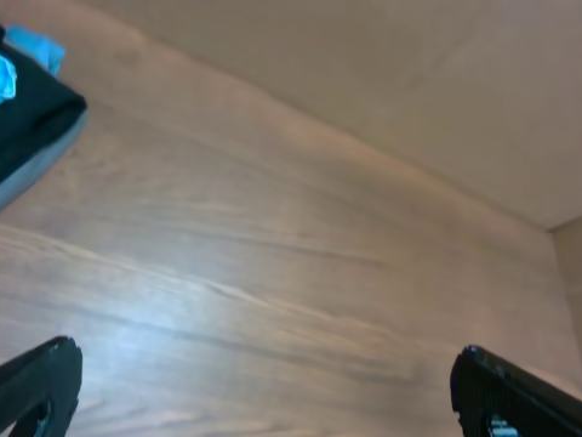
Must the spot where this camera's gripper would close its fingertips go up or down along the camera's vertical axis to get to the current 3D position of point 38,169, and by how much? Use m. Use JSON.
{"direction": "up", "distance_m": 0.090}

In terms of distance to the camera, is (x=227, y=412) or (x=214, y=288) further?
(x=214, y=288)

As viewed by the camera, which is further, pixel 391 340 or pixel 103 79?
pixel 391 340

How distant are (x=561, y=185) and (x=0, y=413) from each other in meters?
1.075

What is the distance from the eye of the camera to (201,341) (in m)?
0.497

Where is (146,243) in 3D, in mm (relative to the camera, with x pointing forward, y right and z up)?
(504, -189, -32)

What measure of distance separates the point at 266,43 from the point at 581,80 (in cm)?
51.7

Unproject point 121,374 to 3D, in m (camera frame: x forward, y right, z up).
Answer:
(0.436, -0.193, -0.178)

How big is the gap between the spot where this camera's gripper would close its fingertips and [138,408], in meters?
0.418

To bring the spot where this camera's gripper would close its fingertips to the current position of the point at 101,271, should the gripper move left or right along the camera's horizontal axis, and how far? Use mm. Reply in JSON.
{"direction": "left", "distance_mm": 223}

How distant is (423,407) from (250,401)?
0.314m

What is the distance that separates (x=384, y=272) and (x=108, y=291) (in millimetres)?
461

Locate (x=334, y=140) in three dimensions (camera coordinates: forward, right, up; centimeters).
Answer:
(76.6, 8.2, 15.1)

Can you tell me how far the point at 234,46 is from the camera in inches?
25.37

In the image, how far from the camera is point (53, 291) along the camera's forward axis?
0.428m

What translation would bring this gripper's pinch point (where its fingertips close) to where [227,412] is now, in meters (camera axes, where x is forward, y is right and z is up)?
(0.388, -0.073, -0.206)

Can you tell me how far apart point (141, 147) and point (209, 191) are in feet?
0.373

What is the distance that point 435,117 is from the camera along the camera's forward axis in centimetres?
75.4

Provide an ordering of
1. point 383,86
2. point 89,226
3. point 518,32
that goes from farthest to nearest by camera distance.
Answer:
point 383,86 → point 518,32 → point 89,226

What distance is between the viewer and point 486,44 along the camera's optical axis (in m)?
0.615

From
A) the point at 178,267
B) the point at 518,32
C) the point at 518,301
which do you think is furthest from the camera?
the point at 518,301

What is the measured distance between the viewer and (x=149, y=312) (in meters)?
0.475

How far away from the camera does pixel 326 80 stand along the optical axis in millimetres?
697

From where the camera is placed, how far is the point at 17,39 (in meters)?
0.463

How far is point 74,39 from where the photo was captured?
552 mm

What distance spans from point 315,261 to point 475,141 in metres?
0.433
